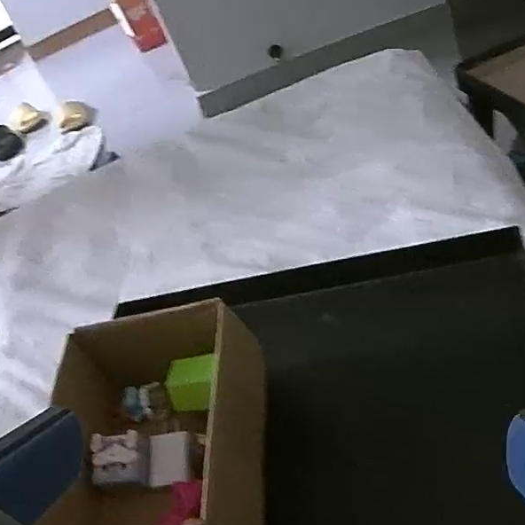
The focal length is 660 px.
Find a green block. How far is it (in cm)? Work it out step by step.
Position in the image: (187, 380)
Endpoints: (189, 357), (189, 411)
Size in pixels = 411 - 357 = 54 px
True size: about 4.3 cm
Distance from the camera = focal length * true size / size in pixels = 660 * 4.3 / 54 = 52.6 cm
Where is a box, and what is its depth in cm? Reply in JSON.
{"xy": [89, 372], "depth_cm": 54.3}
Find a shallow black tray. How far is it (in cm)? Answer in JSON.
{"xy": [404, 359], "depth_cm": 52.1}
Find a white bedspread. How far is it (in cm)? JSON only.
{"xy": [360, 159], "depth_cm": 73.0}
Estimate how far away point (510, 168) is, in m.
0.650
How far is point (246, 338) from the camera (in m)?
0.510
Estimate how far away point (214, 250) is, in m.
0.714
